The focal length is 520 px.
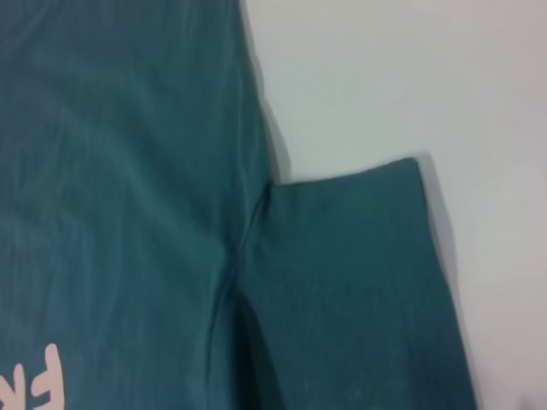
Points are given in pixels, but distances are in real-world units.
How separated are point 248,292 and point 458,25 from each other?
0.532 feet

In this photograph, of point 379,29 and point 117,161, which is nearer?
point 379,29

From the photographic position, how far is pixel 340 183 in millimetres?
251

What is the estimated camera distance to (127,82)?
1.207 feet

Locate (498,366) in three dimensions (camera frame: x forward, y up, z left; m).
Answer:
(0.194, -0.059, -0.082)

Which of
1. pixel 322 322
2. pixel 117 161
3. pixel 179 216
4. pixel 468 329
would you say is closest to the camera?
pixel 468 329

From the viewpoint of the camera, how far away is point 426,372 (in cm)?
20.6

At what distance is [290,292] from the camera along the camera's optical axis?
250 mm

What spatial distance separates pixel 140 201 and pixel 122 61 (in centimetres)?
11.8

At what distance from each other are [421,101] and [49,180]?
279 mm

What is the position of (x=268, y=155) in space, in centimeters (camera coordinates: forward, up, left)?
(28.2, 2.8, 0.5)

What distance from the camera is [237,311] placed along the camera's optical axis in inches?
10.25

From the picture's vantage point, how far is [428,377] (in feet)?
0.673

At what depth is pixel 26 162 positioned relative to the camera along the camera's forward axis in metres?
0.413

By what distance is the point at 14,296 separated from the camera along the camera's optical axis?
0.372 meters

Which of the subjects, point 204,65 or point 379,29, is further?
point 204,65

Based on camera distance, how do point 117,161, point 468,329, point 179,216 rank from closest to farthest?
point 468,329 < point 179,216 < point 117,161

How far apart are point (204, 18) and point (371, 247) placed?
200mm

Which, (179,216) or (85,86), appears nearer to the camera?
(179,216)

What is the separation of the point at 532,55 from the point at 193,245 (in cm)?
18.9

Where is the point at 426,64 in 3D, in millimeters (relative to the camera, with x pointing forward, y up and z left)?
(245, 67, -70)

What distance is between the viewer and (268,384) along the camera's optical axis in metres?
0.241

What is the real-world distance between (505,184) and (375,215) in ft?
0.180
